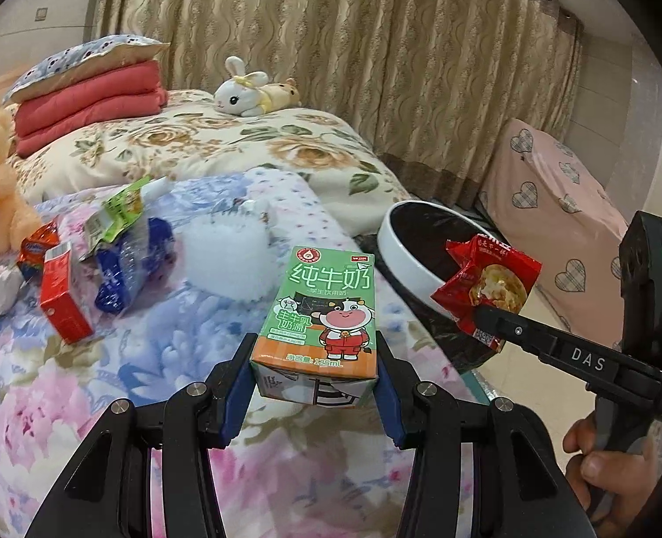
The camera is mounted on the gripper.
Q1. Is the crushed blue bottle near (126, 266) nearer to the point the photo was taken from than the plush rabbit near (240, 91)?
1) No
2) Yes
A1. 2

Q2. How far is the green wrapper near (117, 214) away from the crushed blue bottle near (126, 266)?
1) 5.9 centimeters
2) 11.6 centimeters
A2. 1

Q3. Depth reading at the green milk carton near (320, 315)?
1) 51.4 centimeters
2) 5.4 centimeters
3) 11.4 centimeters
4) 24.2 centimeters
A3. 3

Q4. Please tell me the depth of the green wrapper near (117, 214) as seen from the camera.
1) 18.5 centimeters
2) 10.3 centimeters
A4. 1

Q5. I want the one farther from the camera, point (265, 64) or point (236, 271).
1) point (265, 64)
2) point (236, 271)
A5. 1

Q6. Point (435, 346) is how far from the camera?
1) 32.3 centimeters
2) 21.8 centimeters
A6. 2

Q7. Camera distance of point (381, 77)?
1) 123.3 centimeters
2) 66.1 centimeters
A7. 1

